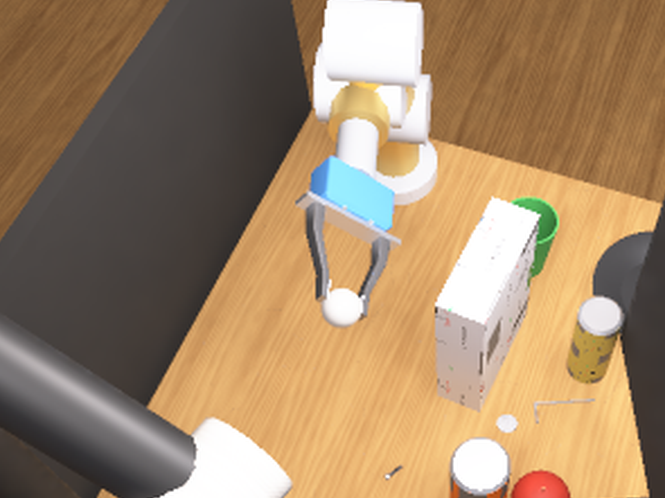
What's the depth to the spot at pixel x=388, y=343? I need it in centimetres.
Around 123.1 cm

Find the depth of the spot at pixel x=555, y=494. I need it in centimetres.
Around 102.7 cm

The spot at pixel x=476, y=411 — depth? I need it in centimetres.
Around 116.3 cm

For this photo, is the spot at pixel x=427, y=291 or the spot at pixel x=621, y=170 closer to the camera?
The spot at pixel x=427, y=291

